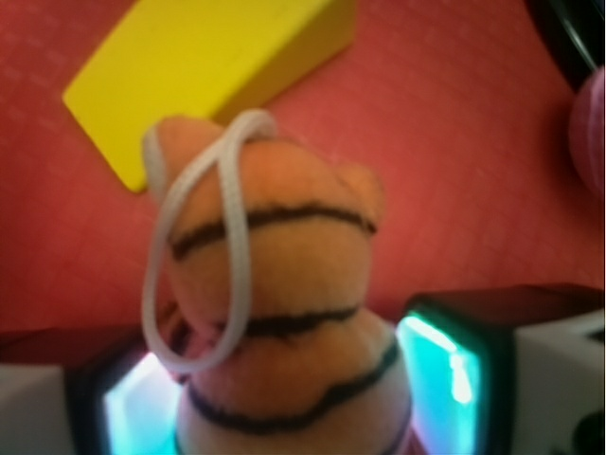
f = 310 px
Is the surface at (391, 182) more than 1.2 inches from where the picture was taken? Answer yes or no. yes
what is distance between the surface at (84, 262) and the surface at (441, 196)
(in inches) 3.3 inches
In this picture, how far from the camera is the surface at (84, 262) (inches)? 2.6 inches
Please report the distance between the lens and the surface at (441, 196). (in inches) 3.0 inches
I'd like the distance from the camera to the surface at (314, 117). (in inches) 2.9 inches
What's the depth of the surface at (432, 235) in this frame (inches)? 3.0 inches
